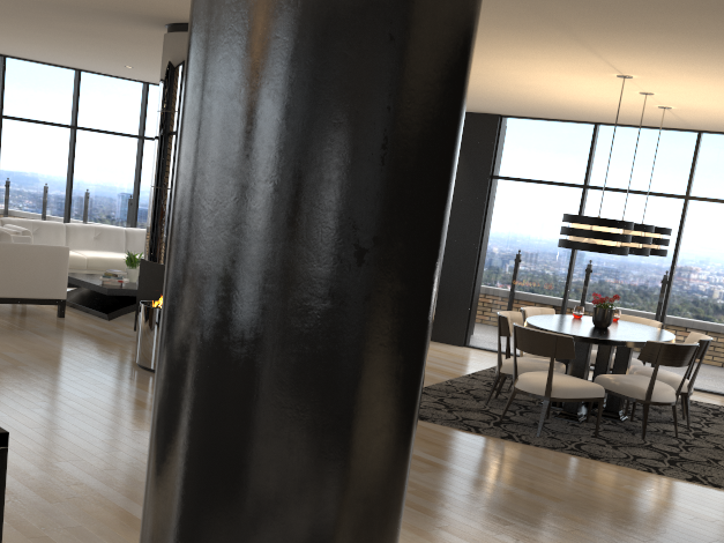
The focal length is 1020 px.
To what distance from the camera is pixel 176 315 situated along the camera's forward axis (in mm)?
3213

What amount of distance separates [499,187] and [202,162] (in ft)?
31.2

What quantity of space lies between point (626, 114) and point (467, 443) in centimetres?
487

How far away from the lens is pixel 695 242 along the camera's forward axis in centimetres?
1144

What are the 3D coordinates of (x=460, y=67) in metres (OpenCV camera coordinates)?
(0.29, -0.60, 3.18)

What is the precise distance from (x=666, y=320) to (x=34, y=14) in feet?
23.8

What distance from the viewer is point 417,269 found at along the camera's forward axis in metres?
3.18

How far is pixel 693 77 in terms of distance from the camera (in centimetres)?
784

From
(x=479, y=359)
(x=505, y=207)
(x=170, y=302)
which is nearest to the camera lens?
(x=170, y=302)

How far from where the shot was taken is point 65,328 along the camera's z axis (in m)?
9.88

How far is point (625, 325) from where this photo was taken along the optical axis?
9.53 meters

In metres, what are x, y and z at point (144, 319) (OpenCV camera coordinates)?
(-1.78, 0.39, 8.31)

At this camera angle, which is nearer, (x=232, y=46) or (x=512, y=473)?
(x=232, y=46)

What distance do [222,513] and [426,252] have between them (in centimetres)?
103

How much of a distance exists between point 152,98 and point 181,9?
21.4 ft

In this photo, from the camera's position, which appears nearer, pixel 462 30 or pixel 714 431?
pixel 462 30

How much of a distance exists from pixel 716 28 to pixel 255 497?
4.15 metres

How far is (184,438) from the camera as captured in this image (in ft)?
10.4

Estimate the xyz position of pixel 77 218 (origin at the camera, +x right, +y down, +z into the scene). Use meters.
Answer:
(-3.69, -0.69, 13.24)

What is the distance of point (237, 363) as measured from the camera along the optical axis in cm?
310

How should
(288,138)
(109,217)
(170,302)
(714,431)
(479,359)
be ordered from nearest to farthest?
(288,138)
(170,302)
(714,431)
(479,359)
(109,217)

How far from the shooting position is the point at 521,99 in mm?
10568

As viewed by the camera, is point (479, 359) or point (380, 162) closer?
point (380, 162)
